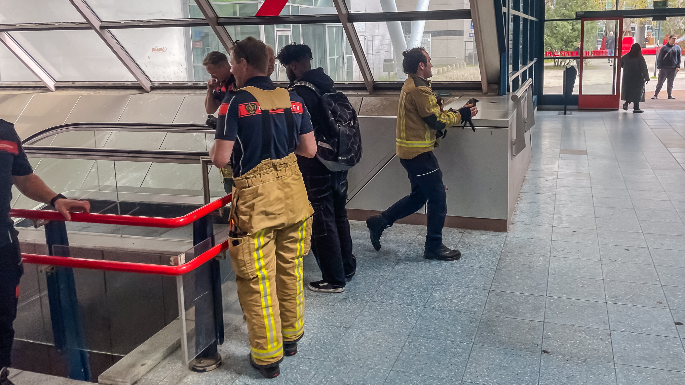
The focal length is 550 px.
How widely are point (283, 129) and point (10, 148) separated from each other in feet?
3.99

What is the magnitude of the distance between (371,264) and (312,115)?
4.50 ft

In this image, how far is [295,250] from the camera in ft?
9.42

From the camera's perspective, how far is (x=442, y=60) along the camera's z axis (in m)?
6.10

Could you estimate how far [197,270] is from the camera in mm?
2829

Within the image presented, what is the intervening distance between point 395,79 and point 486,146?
214 cm

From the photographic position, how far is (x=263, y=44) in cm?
276

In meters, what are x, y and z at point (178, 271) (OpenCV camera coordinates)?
(-0.77, 0.37, 2.58)

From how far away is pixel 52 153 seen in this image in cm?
365

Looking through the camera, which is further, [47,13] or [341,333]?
[47,13]

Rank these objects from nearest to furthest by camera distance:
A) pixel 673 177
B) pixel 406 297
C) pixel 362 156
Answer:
pixel 406 297 < pixel 362 156 < pixel 673 177

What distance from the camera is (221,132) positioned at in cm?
258

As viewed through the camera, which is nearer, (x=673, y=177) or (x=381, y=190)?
(x=381, y=190)

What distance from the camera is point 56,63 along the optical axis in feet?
27.2

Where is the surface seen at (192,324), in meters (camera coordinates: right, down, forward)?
(-0.76, 0.67, 2.80)

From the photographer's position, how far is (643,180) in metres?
6.52

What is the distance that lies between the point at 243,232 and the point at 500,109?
3.35 m

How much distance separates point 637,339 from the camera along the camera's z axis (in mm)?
2975

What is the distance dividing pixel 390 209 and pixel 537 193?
2.45 meters

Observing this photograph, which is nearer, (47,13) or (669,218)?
(669,218)

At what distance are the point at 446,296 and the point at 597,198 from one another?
310 cm

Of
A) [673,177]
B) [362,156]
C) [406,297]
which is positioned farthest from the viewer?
[673,177]

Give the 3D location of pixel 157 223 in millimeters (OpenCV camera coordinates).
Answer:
(-896, 152, 2653)
